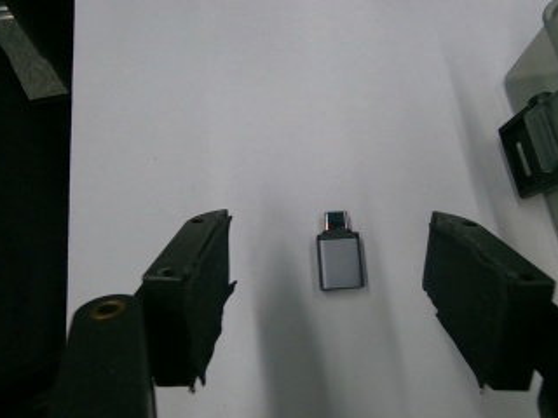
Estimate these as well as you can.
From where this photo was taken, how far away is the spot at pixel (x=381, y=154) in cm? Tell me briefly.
Close to 14.0 cm.
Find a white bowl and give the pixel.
I can't tell, because I don't see any white bowl.
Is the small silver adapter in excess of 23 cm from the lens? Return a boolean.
false
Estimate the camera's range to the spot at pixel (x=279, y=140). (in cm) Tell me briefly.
Roughly 14.4 cm from the viewpoint.
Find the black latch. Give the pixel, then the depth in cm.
(x=536, y=150), 11.5 cm
